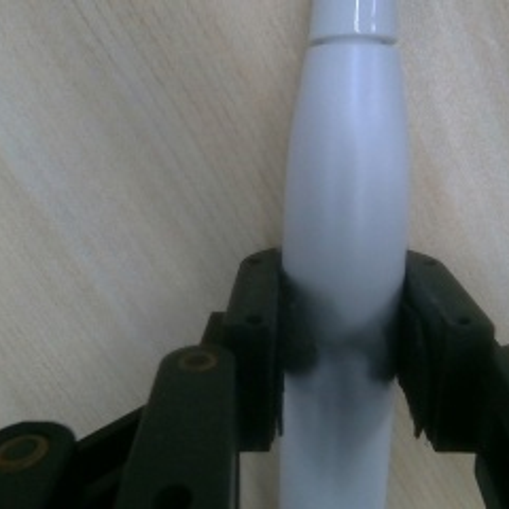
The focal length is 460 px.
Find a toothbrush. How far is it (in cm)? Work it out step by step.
Location: (346, 174)
Endpoints: (282, 252), (403, 257)
Apparent span = sqrt((403 - 282)**2 + (257 - 252)**2) = 121 px
Actual span ~ 2.1 cm
Distance = focal length * actual span / apparent span = 460 * 2.1 / 121 = 8.0 cm
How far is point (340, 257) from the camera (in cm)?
7.7
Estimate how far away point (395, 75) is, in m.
0.077
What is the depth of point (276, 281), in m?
0.082
